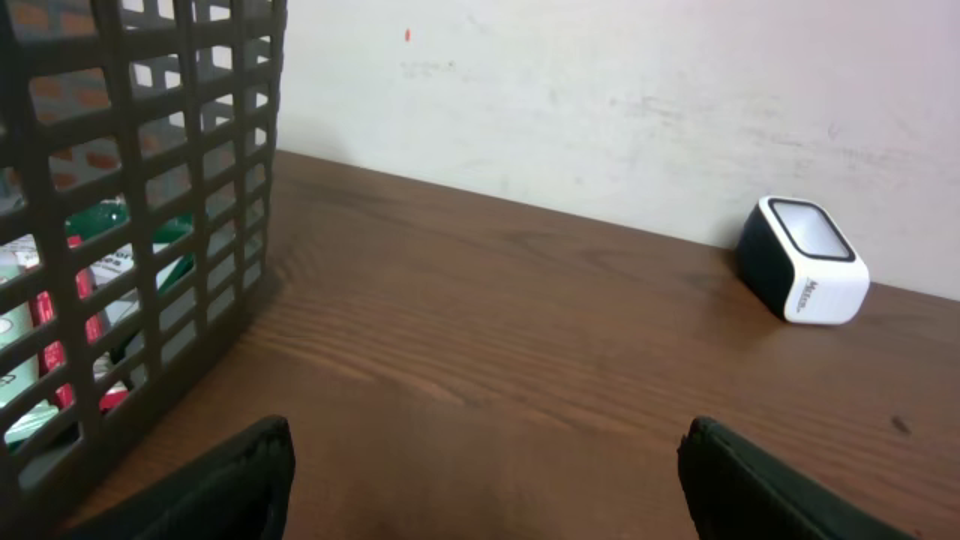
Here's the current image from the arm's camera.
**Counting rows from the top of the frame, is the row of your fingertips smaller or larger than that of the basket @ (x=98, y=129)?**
larger

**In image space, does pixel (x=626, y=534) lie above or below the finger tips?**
below

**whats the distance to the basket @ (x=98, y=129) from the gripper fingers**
around 172 mm

